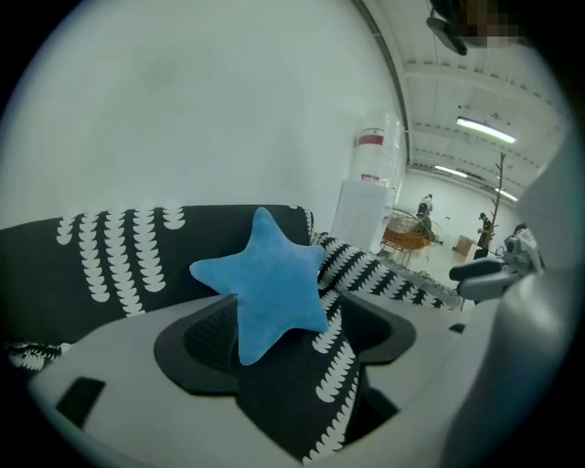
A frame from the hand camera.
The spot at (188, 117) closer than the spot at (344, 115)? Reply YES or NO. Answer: YES
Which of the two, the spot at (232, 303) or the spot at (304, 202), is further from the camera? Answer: spot at (304, 202)
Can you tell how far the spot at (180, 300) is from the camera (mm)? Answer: 243
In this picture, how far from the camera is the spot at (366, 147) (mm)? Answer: 684
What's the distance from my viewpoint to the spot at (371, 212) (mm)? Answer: 698
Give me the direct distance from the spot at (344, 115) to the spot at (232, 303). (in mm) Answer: 927
